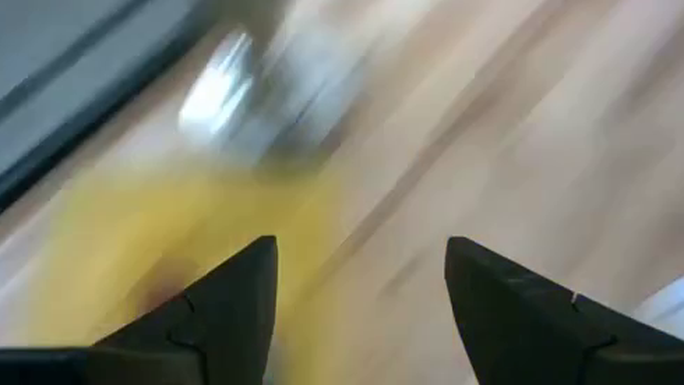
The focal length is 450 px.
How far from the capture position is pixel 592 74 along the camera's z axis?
14.60 inches

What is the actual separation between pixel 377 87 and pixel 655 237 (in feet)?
0.751

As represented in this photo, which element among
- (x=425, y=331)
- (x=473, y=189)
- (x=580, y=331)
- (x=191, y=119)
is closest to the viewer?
(x=580, y=331)

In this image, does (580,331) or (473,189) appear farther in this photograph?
(473,189)

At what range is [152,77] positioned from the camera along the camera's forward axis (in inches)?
15.63

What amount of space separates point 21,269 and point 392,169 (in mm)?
300

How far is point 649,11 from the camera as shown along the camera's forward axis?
39.1 cm

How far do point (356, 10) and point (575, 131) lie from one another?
215 millimetres

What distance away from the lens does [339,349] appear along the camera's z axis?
0.303 m

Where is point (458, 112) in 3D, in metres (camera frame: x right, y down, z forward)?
(0.093, -0.065, 0.366)

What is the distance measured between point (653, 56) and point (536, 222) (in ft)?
0.600

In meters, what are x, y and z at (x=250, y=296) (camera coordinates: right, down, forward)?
(-0.016, 0.018, 0.079)

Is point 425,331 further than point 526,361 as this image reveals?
Yes

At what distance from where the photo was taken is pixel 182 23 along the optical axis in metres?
0.405

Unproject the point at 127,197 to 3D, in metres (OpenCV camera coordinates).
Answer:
(-0.172, 0.004, 0.354)

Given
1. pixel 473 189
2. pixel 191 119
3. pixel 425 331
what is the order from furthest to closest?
pixel 191 119 → pixel 473 189 → pixel 425 331

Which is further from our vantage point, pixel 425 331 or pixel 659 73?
pixel 659 73

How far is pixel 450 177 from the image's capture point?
34.5 centimetres

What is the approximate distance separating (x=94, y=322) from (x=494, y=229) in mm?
294

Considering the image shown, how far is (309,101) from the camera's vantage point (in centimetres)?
33.3

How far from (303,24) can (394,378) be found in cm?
30.6

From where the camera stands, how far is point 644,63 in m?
0.372

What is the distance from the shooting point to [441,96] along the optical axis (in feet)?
1.221
